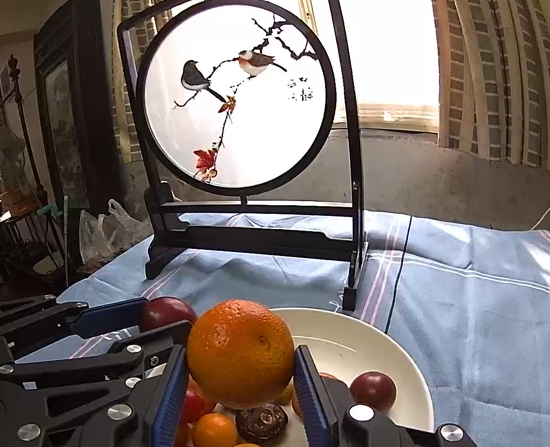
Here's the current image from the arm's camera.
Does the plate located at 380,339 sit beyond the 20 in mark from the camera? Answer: No
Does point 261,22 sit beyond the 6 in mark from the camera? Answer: Yes
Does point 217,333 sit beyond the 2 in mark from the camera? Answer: Yes
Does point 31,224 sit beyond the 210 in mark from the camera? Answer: No
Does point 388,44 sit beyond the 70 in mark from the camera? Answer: No
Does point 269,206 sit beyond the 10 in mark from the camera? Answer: Yes
